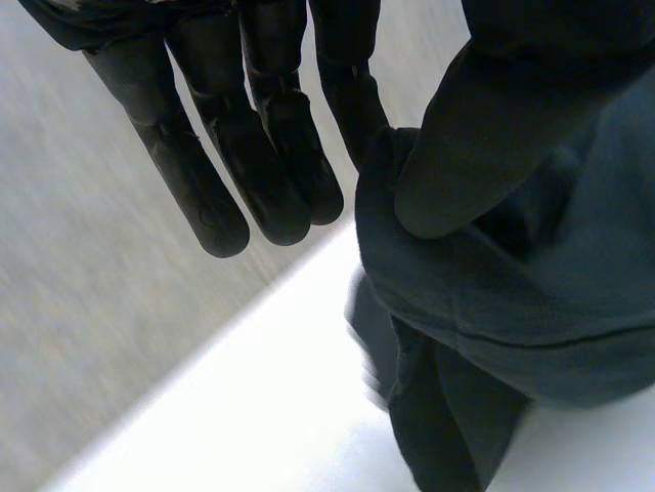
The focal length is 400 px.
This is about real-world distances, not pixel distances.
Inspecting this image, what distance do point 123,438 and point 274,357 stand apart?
0.861 feet

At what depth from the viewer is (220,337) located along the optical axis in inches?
26.63

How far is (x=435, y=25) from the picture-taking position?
2.953 ft

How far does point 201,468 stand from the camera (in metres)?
0.42

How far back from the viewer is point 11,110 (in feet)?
1.71

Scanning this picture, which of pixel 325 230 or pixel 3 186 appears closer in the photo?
pixel 3 186

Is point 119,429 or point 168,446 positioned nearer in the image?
point 168,446

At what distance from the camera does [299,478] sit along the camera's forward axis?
342 millimetres

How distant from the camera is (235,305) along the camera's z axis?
2.288 ft

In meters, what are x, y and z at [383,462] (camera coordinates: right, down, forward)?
(0.043, 0.166, 0.311)

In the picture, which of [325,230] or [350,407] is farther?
[325,230]

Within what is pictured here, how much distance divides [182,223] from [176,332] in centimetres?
17.6

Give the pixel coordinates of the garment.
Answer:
(541,308)

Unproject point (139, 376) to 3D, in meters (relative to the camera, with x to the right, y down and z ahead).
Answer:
(-0.295, 0.198, 0.623)

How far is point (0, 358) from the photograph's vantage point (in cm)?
53.1

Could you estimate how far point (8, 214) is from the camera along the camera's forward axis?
0.53m

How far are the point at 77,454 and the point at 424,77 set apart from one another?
37.38 inches

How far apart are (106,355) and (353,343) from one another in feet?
1.28
